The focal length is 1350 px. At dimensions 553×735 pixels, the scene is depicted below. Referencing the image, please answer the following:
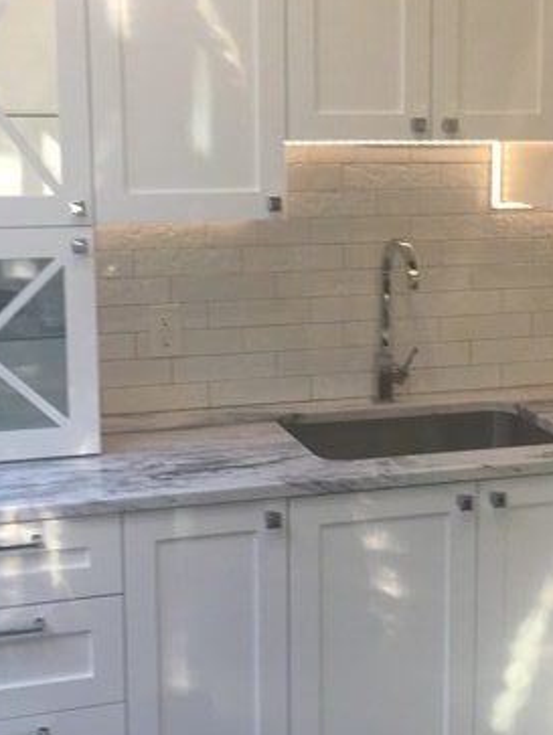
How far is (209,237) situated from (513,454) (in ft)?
2.80

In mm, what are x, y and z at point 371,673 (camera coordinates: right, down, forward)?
(192, 613, 2724)

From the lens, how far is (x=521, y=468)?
270cm

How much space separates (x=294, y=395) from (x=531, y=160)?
780mm

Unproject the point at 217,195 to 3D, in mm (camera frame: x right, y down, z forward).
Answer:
(-118, -349, 2749)

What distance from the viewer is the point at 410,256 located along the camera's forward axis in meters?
3.15

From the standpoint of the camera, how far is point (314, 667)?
269 cm

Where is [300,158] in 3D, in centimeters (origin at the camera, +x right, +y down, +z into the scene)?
(6, -48, 311)

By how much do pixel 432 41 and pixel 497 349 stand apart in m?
0.84

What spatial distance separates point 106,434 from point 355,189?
0.81 metres

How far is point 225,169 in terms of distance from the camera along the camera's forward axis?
9.00 feet

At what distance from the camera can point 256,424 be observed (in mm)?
3027

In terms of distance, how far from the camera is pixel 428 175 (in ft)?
10.5

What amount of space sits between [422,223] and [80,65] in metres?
0.96

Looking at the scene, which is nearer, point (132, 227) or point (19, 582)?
point (19, 582)

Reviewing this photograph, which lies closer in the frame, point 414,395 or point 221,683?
point 221,683

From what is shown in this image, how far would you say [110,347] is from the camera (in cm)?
305

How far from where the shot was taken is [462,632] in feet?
9.04

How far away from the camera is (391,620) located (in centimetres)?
272

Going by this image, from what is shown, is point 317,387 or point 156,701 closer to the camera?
point 156,701

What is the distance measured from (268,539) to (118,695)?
40cm
